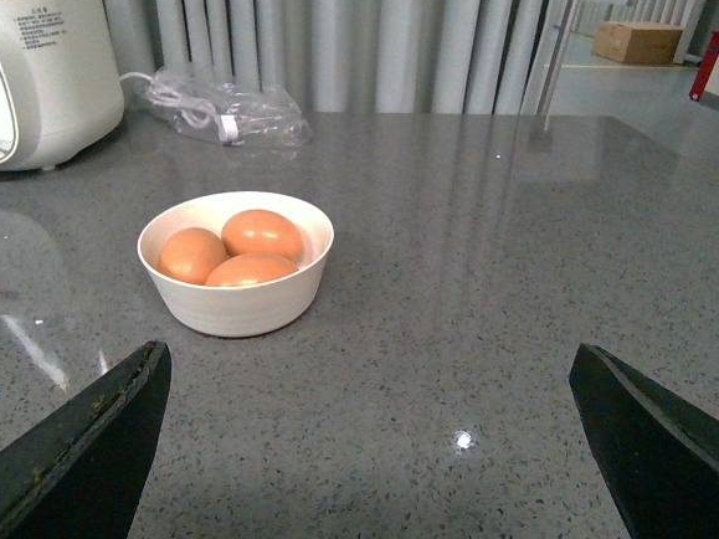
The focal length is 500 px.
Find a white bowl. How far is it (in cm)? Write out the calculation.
Pixel: (231, 312)
Endpoints: (143, 264), (324, 264)
Size in pixels = 324 - 143 = 181 px
Real size ≈ 10.7 cm
Depth = focal length · real size / size in pixels = 500 · 10.7 / 181 = 29.6 cm
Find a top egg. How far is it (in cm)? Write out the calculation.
Pixel: (253, 231)
Endpoints: (223, 229), (300, 238)
Size in pixels = √((300 - 223)² + (238 - 229)²) = 78 px
Real size ≈ 5.3 cm
Depth = focal length · real size / size in pixels = 500 · 5.3 / 78 = 34.0 cm
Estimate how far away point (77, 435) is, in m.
0.071
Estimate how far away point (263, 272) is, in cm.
27.8
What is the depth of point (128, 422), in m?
0.083
